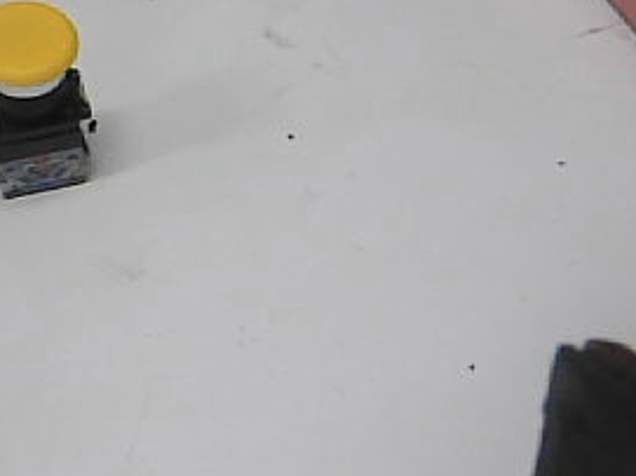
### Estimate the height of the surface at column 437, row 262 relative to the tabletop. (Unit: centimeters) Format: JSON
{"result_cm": 0}

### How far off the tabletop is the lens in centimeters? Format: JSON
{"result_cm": 37}

